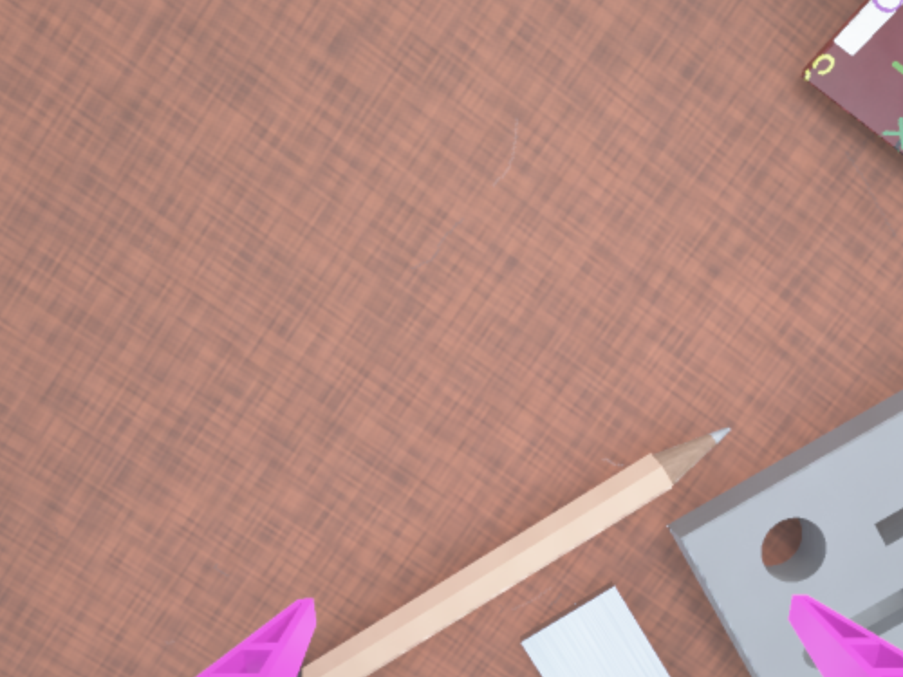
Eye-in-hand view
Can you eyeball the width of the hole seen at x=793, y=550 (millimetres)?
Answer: 17 millimetres
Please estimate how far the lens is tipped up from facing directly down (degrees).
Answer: 2 degrees
